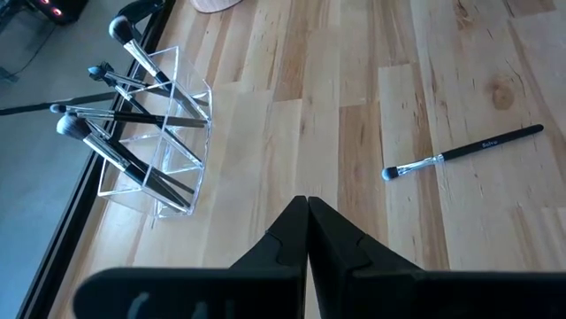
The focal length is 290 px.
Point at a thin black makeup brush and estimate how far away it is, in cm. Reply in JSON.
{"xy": [393, 172], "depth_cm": 26.2}
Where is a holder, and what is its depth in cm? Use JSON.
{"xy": [183, 159], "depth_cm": 35.3}
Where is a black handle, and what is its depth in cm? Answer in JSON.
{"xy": [509, 136], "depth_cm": 24.5}
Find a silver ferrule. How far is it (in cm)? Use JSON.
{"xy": [133, 47], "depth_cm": 33.3}
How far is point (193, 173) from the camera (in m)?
0.340
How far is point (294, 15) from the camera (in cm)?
41.9
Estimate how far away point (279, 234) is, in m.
0.073
